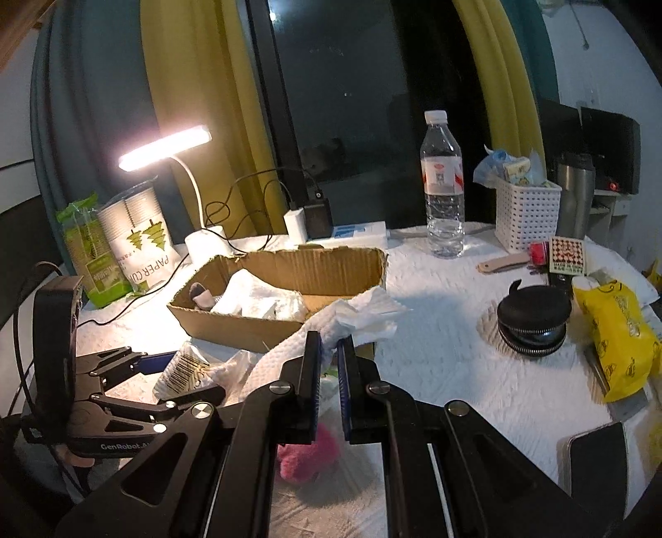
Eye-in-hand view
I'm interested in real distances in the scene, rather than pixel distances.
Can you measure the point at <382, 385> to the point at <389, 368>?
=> 17 cm
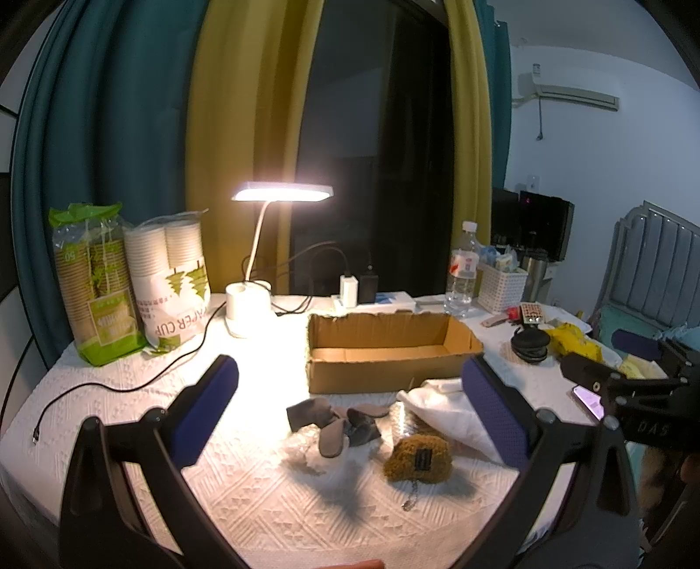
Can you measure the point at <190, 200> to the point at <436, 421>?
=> 65 cm
